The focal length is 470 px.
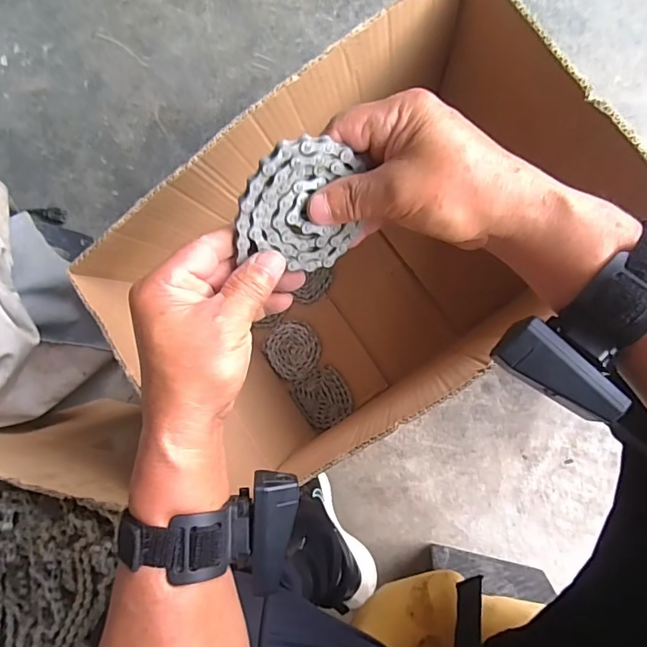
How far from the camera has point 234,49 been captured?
0.819 metres

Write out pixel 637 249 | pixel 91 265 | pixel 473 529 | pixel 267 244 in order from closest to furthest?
pixel 637 249 → pixel 267 244 → pixel 91 265 → pixel 473 529

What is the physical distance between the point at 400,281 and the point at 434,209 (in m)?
0.529

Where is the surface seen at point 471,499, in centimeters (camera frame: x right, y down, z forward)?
(24.0, 28.5, 75.4)

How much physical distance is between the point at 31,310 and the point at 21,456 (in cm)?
17.6

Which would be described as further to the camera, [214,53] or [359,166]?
[214,53]

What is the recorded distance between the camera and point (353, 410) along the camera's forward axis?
2.507 ft

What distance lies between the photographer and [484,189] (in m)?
0.242

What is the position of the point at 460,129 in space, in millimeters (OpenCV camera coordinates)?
(72, -103, 246)

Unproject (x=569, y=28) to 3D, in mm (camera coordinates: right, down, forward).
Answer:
(386, -462, 730)

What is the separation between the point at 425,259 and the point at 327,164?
506 millimetres

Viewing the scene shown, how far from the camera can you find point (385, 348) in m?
0.777

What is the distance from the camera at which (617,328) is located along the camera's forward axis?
0.235 meters

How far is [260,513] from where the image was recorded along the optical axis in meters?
0.287

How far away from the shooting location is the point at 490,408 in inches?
29.47

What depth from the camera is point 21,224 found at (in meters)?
0.593

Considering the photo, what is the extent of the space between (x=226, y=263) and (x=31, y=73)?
2.865 feet

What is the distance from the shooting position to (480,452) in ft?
2.466

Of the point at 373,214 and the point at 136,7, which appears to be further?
the point at 136,7

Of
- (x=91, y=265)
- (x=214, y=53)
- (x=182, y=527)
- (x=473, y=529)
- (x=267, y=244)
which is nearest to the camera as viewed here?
(x=182, y=527)

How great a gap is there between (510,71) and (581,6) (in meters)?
0.466

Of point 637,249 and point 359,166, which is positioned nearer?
point 637,249

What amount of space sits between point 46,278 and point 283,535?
1.601ft
